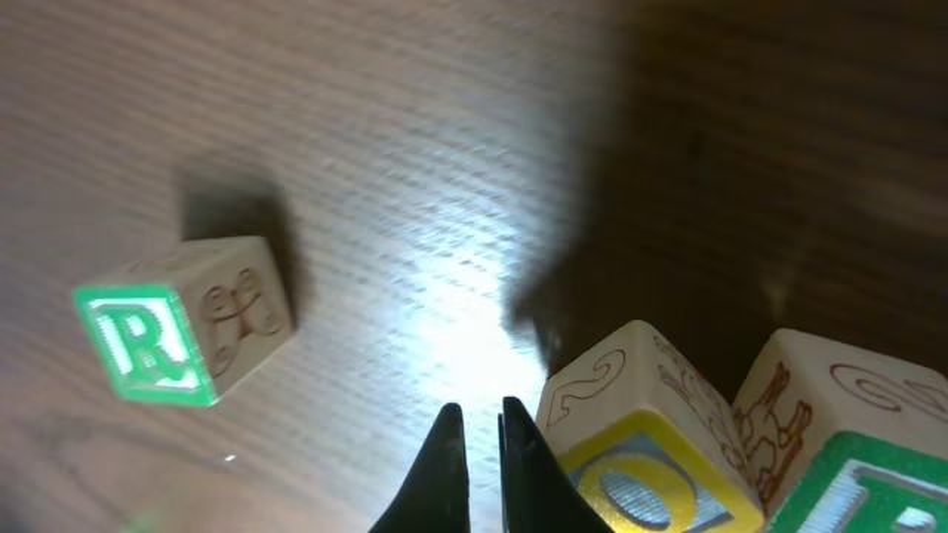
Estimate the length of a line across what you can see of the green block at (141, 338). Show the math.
Actual size ≈ 2.9 cm
Opposite edges: (121, 287), (168, 404)
Size in pixels = sqrt((168 - 121)^2 + (404 - 287)^2) = 126 px
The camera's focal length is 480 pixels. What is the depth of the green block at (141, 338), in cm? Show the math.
Depth = focal length * actual size / size in pixels = 480 * 2.9 / 126 = 11.0 cm
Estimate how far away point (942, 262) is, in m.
0.083
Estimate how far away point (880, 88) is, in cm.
7.6
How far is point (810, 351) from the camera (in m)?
0.087
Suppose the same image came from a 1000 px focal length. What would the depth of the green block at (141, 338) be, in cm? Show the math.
Depth = focal length * actual size / size in pixels = 1000 * 2.9 / 126 = 23.0 cm
